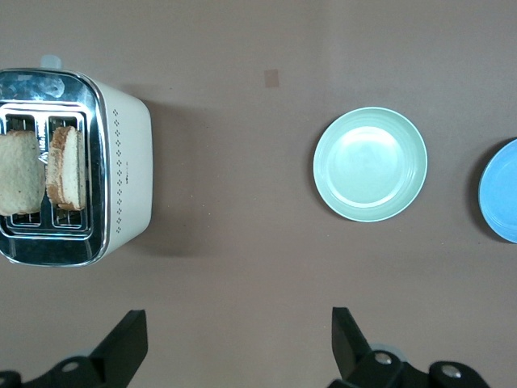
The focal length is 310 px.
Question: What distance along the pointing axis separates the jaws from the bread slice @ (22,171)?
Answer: Roughly 22.4 cm ahead of the tips.

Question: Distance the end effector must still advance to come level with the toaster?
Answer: Roughly 22.2 cm ahead of the tips.

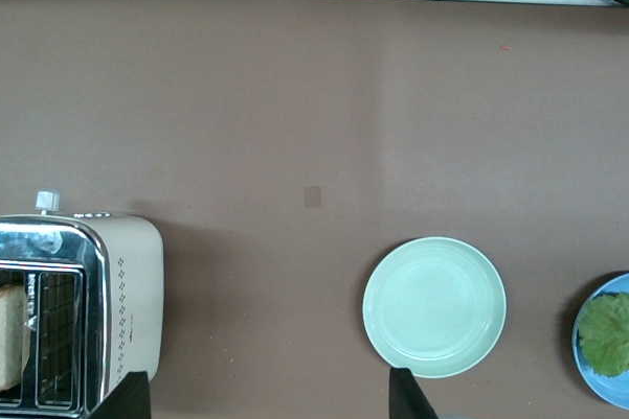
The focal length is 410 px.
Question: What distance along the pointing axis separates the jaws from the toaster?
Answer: Roughly 23.8 cm ahead of the tips.

